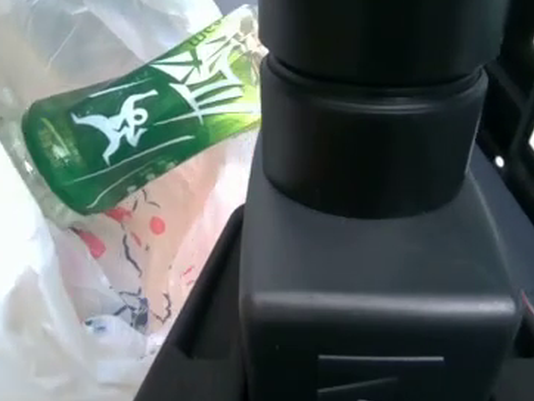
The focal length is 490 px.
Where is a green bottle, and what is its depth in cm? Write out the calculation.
Position in the image: (118, 130)
Opposite edges: (131, 74), (174, 167)
Span in the image = sqrt((174 - 131)^2 + (167 - 74)^2) = 102 px
Real span ≈ 5.6 cm
Depth = focal length * real span / span in the image = 490 * 5.6 / 102 = 26.9 cm
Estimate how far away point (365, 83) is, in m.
0.061
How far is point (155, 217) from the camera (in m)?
0.381
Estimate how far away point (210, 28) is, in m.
0.276
